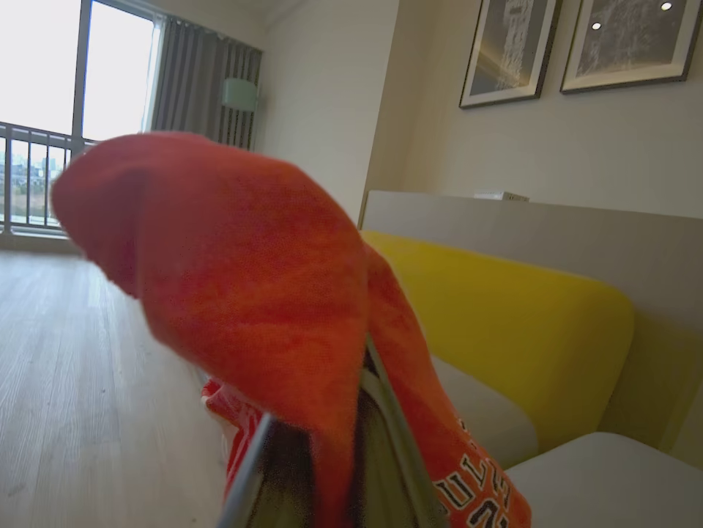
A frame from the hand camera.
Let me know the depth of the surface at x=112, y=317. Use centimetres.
~164.6 centimetres
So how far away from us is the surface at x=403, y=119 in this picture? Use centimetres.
~214.4 centimetres
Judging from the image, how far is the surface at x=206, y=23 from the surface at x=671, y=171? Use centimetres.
~366.2 centimetres
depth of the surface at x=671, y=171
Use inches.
~47.3 inches
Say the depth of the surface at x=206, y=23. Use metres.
~3.215 metres
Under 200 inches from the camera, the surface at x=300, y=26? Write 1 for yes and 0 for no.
1
